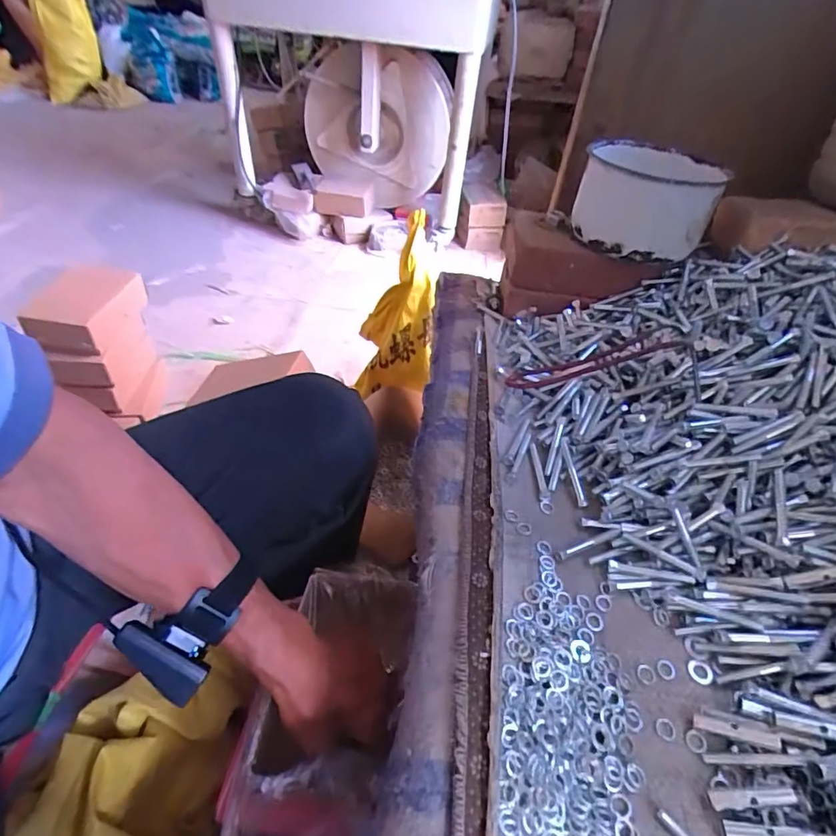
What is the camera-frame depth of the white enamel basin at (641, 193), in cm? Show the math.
Opposite edges: (579, 185), (711, 218)
Real span across the view ≈ 14.3 cm
Apparent span = √((711 - 579)² + (218 - 185)²) = 136 px
Focal length ≈ 490 px
Depth = focal length × real span / apparent span = 490 × 14.3 / 136 = 51.5 cm
